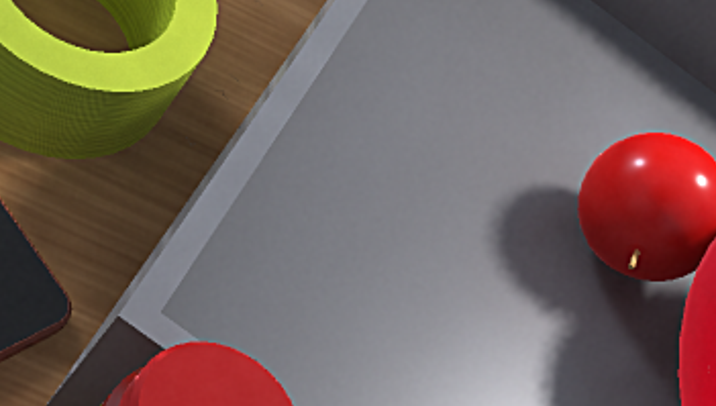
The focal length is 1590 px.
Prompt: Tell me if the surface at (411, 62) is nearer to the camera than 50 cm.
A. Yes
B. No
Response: B

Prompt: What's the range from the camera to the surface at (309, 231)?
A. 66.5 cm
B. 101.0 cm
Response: A

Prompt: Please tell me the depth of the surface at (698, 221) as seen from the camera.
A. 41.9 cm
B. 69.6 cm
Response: B

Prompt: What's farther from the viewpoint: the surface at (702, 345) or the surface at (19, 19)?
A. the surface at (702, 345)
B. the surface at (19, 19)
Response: A

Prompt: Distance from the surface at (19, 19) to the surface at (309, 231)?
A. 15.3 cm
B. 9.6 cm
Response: A

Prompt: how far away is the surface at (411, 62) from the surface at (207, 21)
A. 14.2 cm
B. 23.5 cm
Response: A

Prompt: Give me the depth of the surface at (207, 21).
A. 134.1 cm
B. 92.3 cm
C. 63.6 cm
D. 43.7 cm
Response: C

